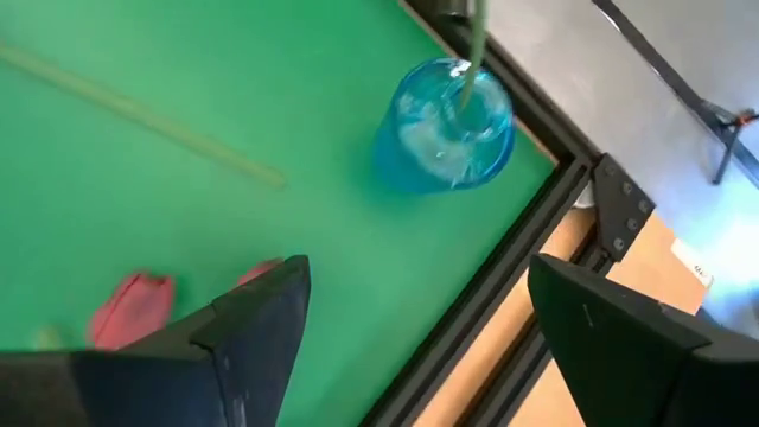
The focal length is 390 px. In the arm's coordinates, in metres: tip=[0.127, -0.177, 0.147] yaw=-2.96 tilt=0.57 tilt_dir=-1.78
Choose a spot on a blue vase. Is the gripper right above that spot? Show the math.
Blue vase: pixel (445, 126)
Going straight down, the gripper lands at: (340, 276)
Gap right in the image ≈ 0.042 m
Gap up in the image ≈ 0.077 m
Image right, in the arm's axes = (cos(yaw), sin(yaw)) = (cos(-2.96), sin(-2.96)) = (-0.984, -0.181)
Image up, in the arm's axes = (-sin(yaw), cos(yaw)) = (0.181, -0.984)
Move = gap right · image right + gap up · image up = 0.042 · (-0.984, -0.181) + 0.077 · (0.181, -0.984) = (-0.027, -0.083) m
New position = tip + move = (0.127, -0.177) + (-0.027, -0.083) = (0.100, -0.260) m
Length of the move = √((-0.027)² + (-0.083)²) = 0.087 m
Lined up (within 0.02 m)? 0.087 ≥ 0.02, so no
